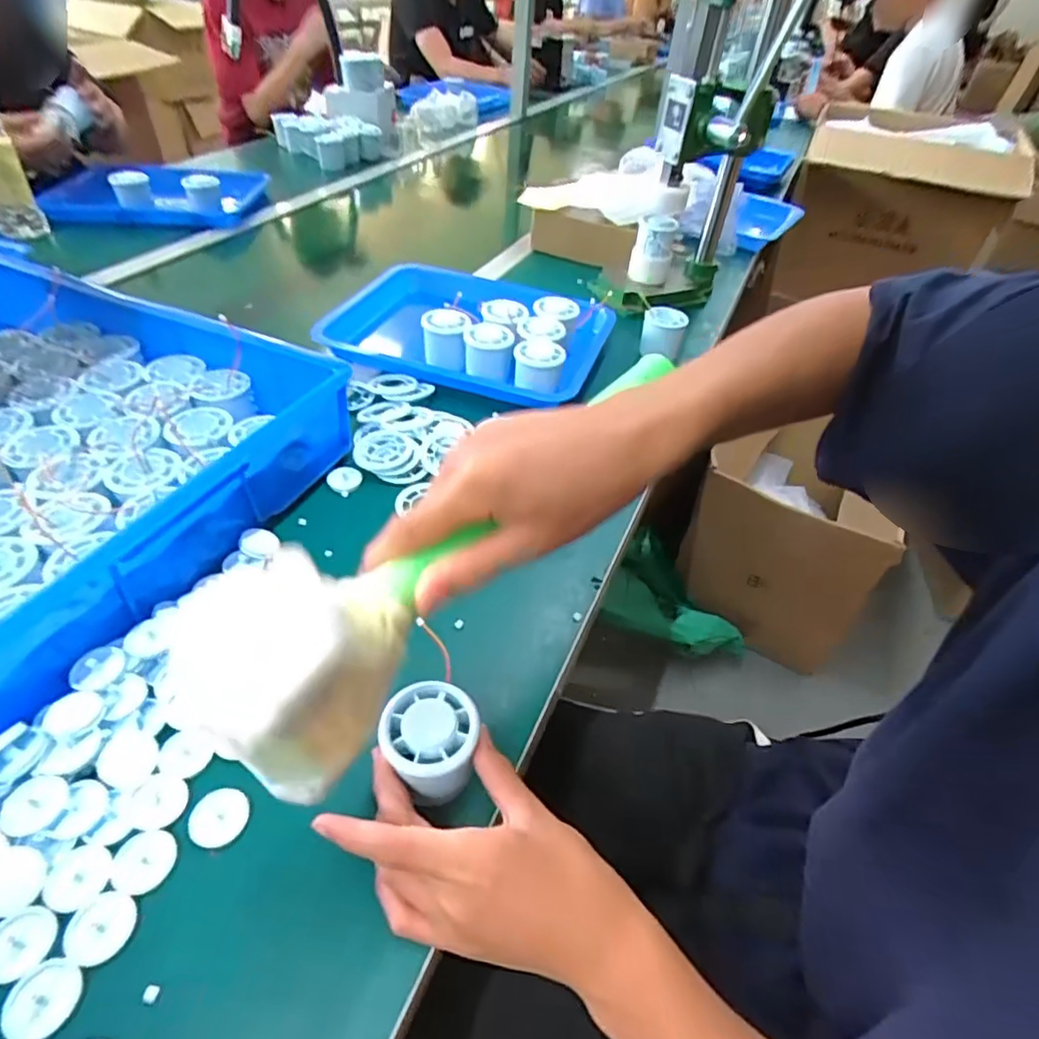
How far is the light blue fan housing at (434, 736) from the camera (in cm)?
35.9
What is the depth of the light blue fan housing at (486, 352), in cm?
71.1
